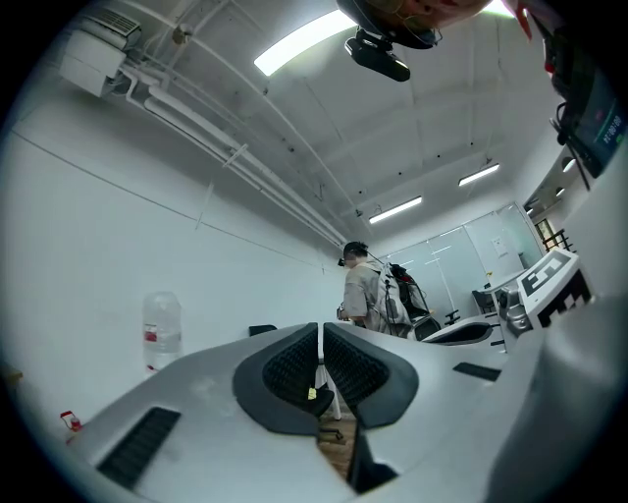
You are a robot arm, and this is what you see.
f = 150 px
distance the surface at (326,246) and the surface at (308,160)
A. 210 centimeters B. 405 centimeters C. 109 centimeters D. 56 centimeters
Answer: A.
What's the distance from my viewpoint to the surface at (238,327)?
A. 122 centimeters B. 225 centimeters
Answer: A.
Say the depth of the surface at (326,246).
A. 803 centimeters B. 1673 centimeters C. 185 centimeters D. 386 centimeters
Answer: D.
